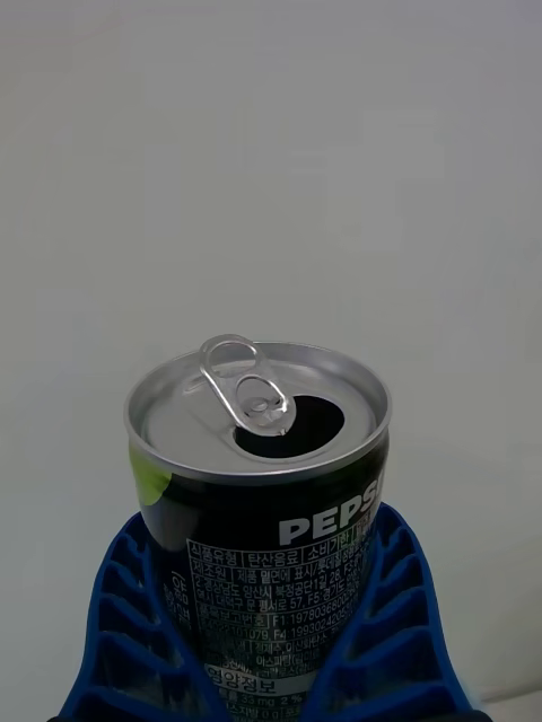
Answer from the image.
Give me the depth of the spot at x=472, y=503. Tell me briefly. Its depth is about 31.0cm.
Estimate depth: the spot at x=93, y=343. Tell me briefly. The spot at x=93, y=343 sits about 22.0cm away.
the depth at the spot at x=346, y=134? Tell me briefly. Close to 21.5cm.
